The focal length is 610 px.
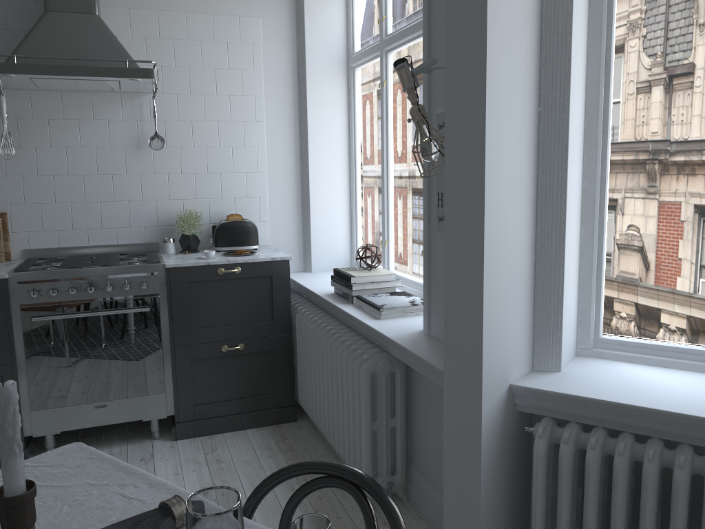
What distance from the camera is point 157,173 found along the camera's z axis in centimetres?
390

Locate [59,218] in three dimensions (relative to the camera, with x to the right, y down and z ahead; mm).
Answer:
(-1794, -285, 3738)

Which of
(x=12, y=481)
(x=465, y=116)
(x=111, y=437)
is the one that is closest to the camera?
(x=12, y=481)

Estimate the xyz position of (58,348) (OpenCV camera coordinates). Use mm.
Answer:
(-1575, 448, 3267)

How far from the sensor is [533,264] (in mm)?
2022

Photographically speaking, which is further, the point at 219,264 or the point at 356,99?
the point at 356,99

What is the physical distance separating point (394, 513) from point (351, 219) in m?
3.24

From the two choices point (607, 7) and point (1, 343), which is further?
point (1, 343)

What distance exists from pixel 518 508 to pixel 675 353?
75 centimetres

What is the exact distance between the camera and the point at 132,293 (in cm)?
336

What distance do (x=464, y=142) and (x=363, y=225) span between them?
8.11ft

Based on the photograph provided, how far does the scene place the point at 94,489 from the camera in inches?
52.2

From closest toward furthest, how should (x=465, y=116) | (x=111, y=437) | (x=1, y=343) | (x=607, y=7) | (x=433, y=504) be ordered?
(x=465, y=116) → (x=607, y=7) → (x=433, y=504) → (x=1, y=343) → (x=111, y=437)

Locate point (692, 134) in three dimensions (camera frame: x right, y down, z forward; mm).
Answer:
(1107, -423, 1990)

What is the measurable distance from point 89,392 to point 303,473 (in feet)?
8.05

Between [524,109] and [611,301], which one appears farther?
[611,301]

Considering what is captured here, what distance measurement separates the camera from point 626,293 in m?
2.16

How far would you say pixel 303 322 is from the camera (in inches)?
139

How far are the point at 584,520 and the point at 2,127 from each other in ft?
11.8

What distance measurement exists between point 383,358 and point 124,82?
212cm

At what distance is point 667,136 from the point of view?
2029mm

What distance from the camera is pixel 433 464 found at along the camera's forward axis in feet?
8.60

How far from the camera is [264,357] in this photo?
145 inches
